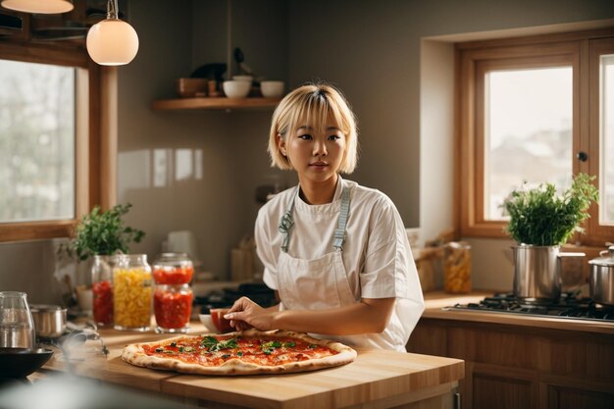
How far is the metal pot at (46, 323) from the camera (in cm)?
340.4
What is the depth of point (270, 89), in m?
4.43
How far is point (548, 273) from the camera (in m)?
4.02
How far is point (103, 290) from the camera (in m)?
3.79
